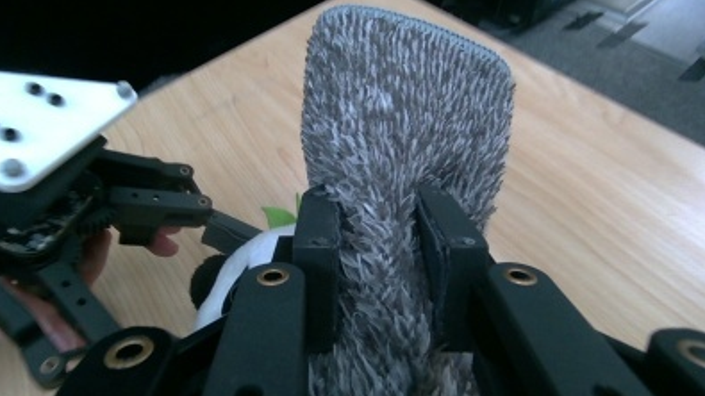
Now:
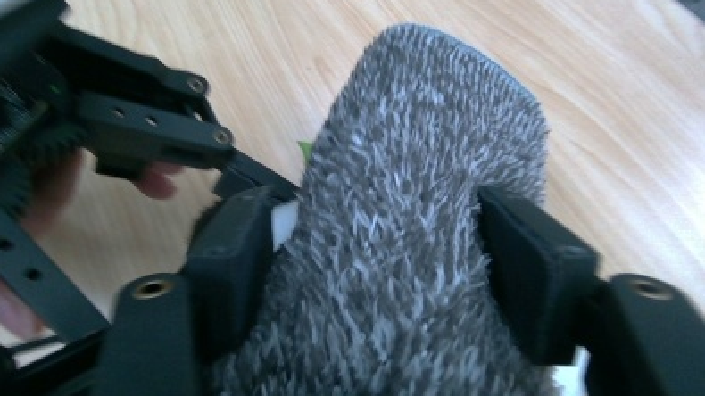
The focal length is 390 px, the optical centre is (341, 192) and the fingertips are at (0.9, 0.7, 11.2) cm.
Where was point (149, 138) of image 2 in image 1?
[155, 209]
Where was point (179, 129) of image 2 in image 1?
[175, 200]
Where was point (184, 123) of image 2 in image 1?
[178, 196]
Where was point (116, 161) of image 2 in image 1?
[134, 231]
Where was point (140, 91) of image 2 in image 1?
[148, 181]
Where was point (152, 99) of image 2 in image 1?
[156, 185]
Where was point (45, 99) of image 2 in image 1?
[91, 193]
